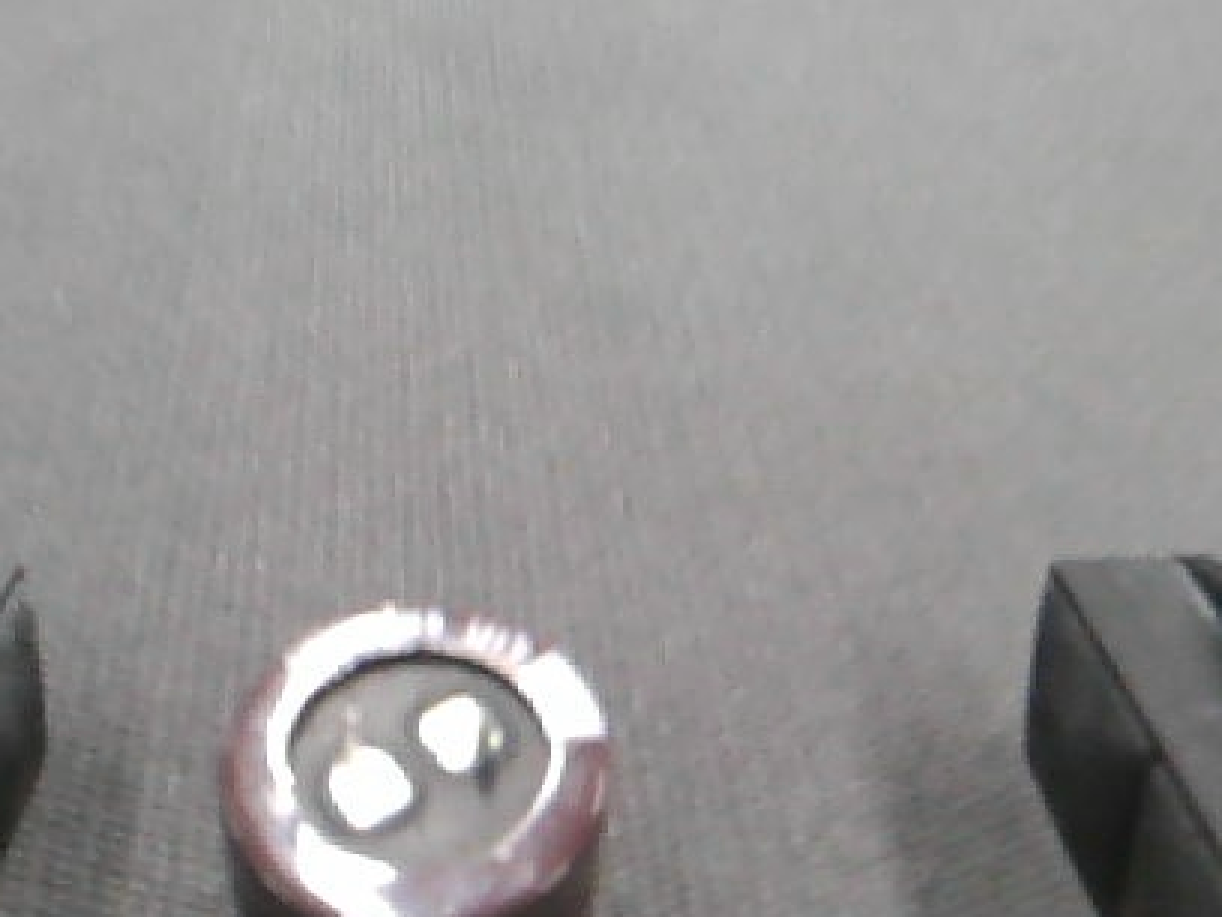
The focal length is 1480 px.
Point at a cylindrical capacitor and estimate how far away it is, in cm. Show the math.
Pixel: (417, 756)
Opposite edges: (223, 815), (603, 815)
Size in pixels = 603 − 223 = 380 px
Actual size ≈ 2.3 cm
Depth = focal length × actual size ÷ size in pixels = 1480 × 2.3 ÷ 380 = 9.0 cm
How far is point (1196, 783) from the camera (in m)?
0.082
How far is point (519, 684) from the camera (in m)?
0.094
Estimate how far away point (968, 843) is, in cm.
15.1
